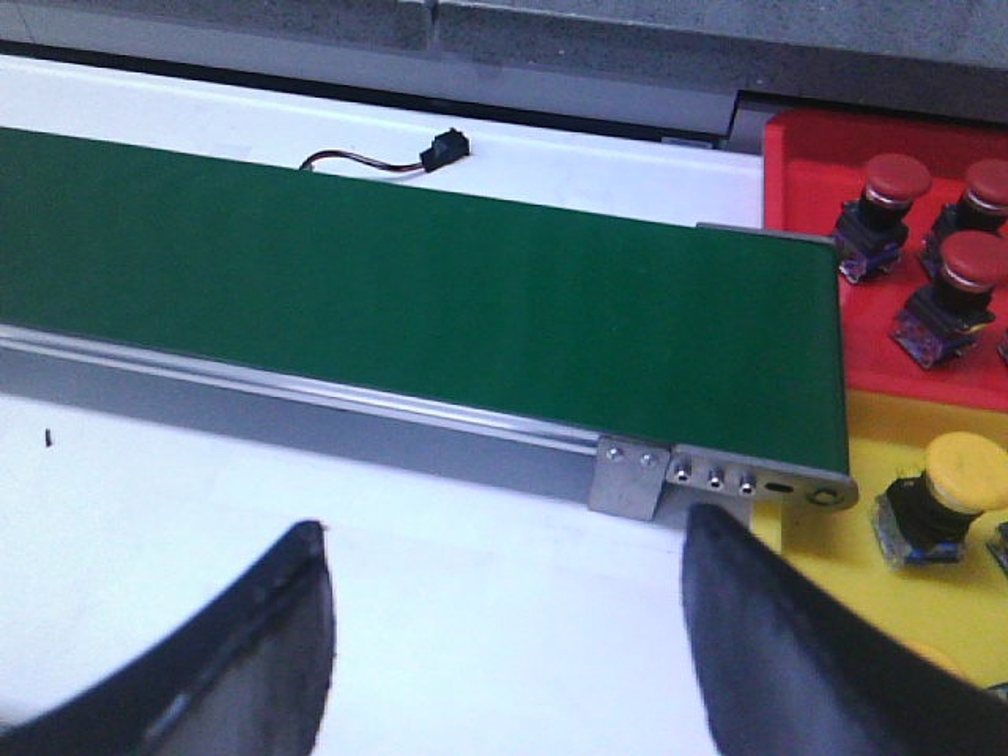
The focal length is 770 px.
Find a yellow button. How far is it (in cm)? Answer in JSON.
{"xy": [961, 473], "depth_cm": 33.0}
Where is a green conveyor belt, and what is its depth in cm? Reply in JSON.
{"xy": [410, 300], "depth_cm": 40.5}
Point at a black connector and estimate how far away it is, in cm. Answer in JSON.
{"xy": [446, 150], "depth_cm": 57.7}
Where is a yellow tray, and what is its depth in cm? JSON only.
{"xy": [882, 449], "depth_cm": 42.5}
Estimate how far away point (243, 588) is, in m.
0.091
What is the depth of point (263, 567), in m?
0.096
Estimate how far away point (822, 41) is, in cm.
50.7
